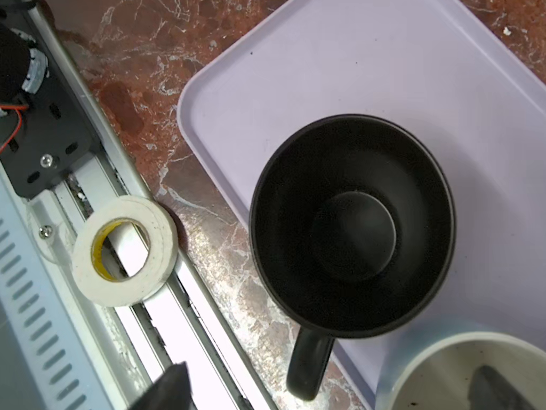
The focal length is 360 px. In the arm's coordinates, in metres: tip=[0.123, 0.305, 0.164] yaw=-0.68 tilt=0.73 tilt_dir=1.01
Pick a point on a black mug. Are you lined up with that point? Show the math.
Black mug: at (351, 207)
Spot straight below the gripper: (340, 347)
Gap right in the picture ≈ 0.001 m
Gap up in the picture ≈ 0.069 m
Picture right, in the arm's axes = (cos(yaw), sin(yaw)) = (cos(-0.68), sin(-0.68)) = (0.778, -0.629)
Picture up, in the arm's axes = (-sin(yaw), cos(yaw)) = (0.629, 0.778)
Move = gap right × picture right + gap up × picture up = 0.001 × (0.778, -0.629) + 0.069 × (0.629, 0.778) = (0.044, 0.053) m
New position = tip + move = (0.123, 0.305) + (0.044, 0.053) = (0.167, 0.358) m
Distance to move = √(0.044² + 0.053²) = 0.069 m
Lined up (within 0.02 m)? 0.069 ≥ 0.02, so no
